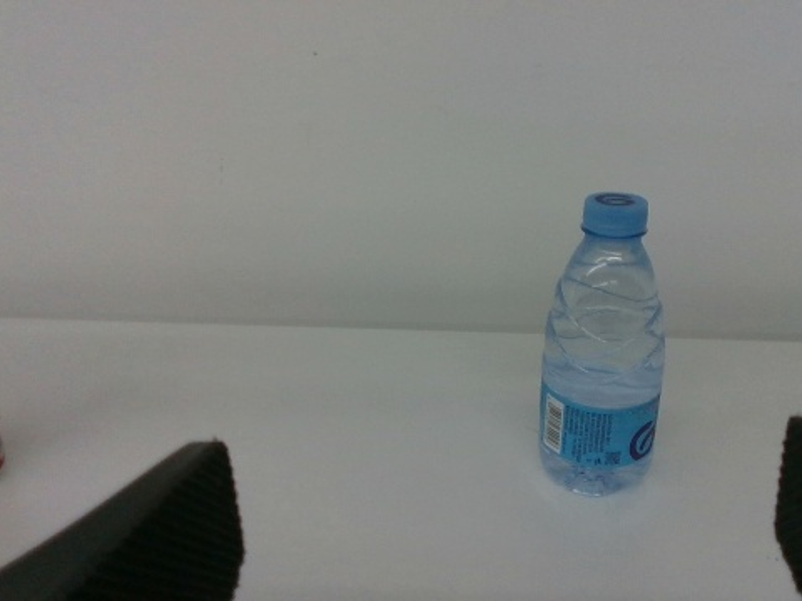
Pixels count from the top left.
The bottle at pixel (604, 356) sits 0.370 m from the camera.
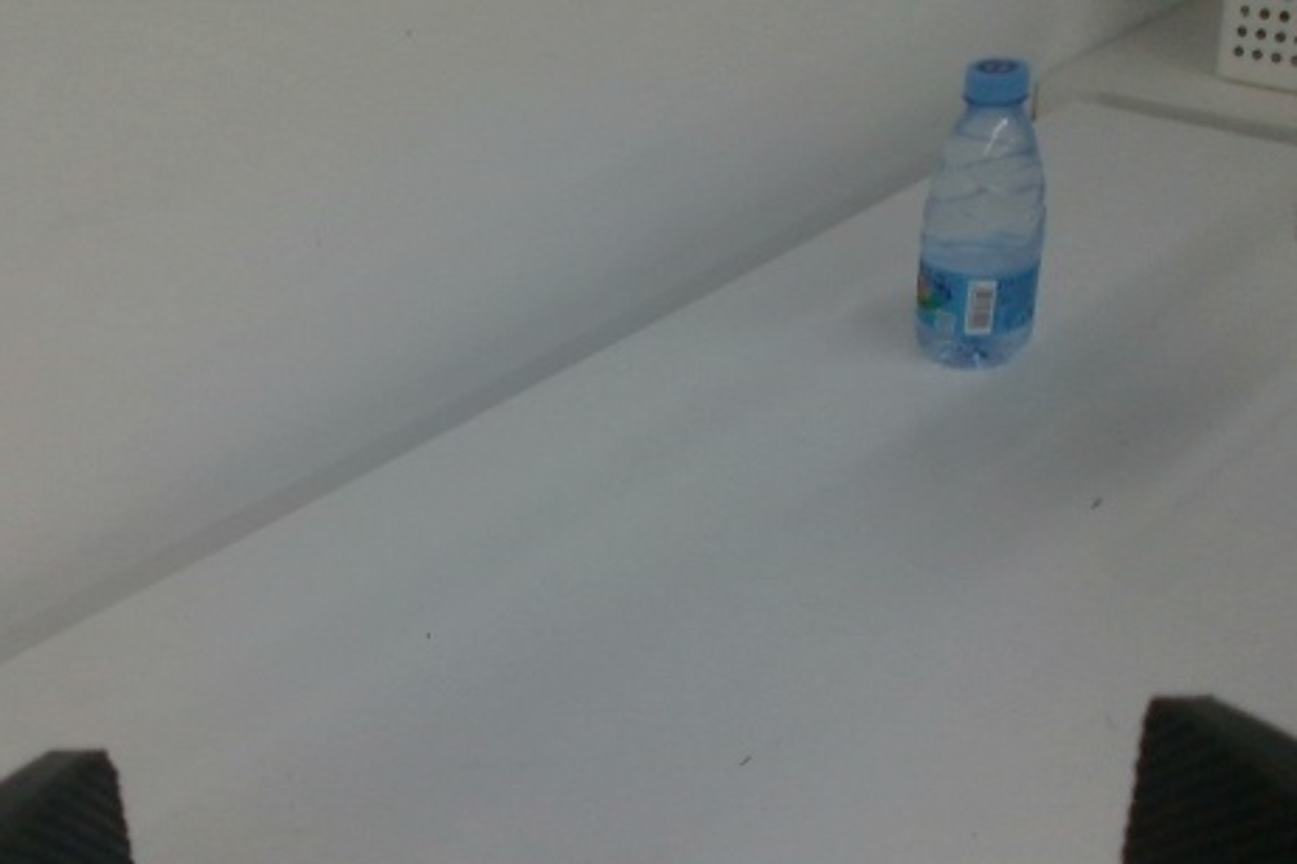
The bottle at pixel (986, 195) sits 0.685 m from the camera.
